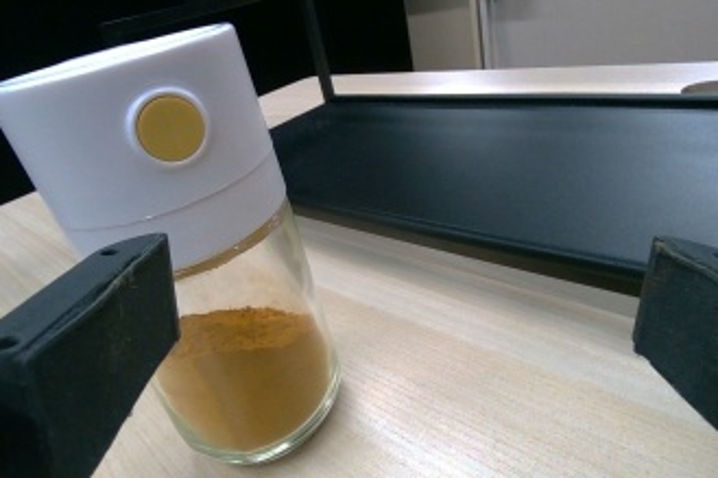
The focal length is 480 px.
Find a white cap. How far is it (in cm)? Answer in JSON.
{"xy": [134, 123], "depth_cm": 6.3}
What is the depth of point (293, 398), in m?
0.10
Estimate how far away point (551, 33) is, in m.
1.42
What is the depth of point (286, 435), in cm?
9.9
